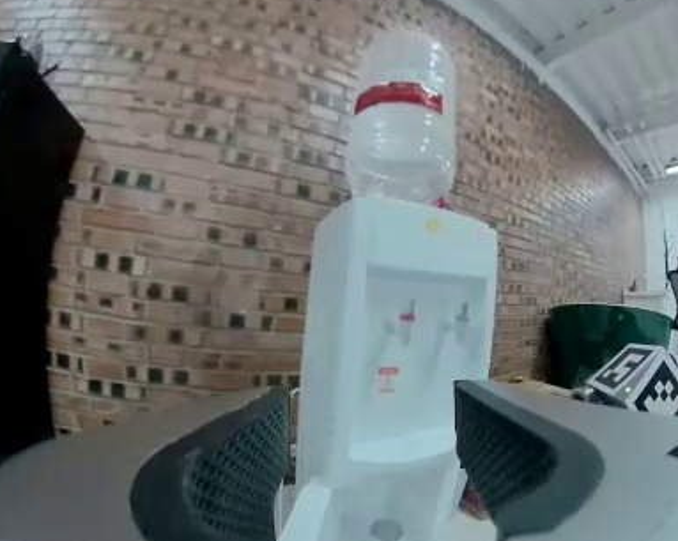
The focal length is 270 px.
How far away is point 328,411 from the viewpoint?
0.386 meters

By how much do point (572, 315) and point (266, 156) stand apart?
155.2 cm

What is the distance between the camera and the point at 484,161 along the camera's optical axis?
114.4 centimetres

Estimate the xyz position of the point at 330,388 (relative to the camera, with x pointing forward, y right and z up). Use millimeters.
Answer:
(387, -16, -177)

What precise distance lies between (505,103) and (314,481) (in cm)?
191.1

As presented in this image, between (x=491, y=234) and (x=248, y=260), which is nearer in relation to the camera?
(x=491, y=234)

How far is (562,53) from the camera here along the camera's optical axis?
53.42 inches

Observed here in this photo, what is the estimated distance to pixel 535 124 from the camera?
53.41 inches

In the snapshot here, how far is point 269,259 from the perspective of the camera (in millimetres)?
805

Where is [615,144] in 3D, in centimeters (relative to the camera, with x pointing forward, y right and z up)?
(205.2, 337.3, 156.1)

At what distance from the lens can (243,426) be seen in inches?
2.81

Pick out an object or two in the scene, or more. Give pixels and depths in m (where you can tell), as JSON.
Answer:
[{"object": "water dispenser", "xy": [408, 292]}, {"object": "red label", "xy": [386, 379], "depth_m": 0.411}]

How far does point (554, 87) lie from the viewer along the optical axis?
60.38 inches

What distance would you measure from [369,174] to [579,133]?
2.635 m

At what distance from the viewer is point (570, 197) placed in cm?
150.3

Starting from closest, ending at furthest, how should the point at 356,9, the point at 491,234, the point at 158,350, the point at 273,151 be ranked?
the point at 491,234, the point at 158,350, the point at 273,151, the point at 356,9

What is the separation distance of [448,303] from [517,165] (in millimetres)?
1340

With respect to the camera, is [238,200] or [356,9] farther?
[356,9]
